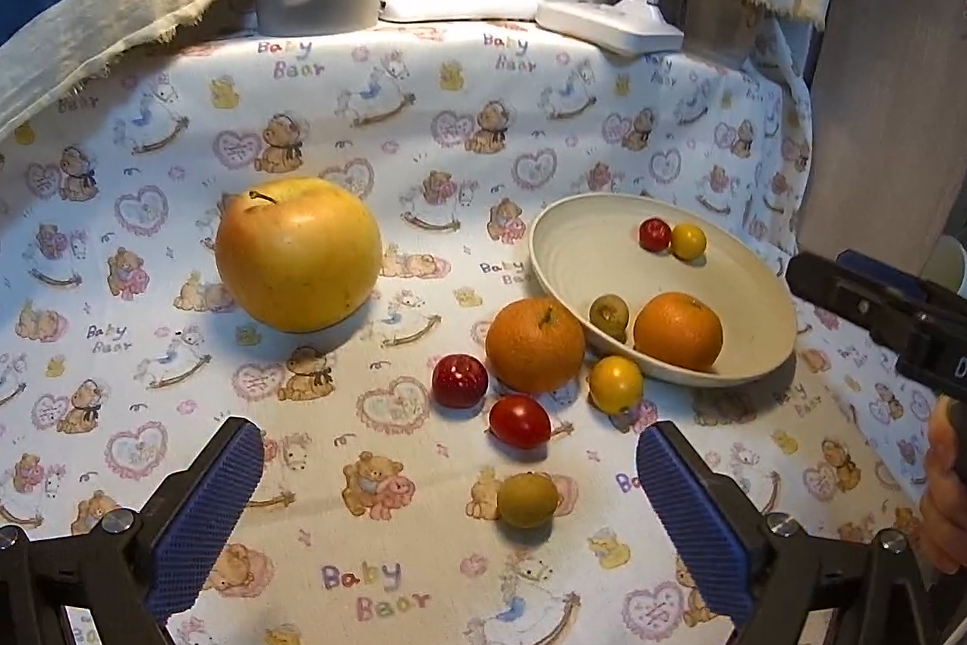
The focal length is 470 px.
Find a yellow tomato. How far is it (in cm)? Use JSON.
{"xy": [616, 384], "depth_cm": 20.9}
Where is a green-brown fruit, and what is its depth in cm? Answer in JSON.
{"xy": [527, 499], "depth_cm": 16.4}
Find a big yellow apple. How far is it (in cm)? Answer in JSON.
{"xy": [297, 264], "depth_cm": 20.9}
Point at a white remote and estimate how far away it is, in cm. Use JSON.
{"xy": [461, 5], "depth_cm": 27.9}
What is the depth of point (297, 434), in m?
0.199
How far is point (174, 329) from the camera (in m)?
0.243
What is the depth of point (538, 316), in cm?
21.7
